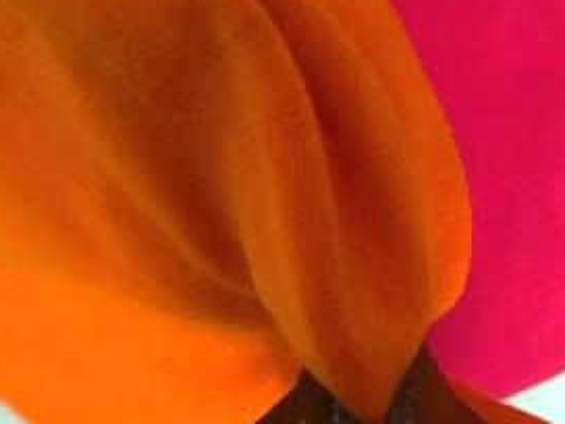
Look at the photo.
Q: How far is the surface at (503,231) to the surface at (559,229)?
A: 21 millimetres
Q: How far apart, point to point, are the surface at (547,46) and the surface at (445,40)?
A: 33 millimetres
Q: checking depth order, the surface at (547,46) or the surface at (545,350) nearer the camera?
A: the surface at (547,46)
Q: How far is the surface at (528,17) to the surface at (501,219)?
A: 65 millimetres
